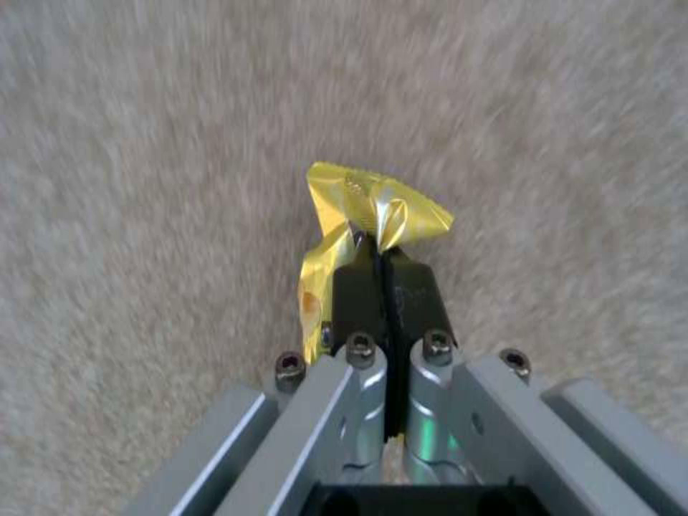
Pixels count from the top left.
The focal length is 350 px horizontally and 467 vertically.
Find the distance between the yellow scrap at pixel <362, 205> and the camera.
It's roughly 13.1 cm from the lens.
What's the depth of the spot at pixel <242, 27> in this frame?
The spot at pixel <242, 27> sits about 15.4 cm away.
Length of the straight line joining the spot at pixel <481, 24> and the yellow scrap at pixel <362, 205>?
Just about 7.7 cm.
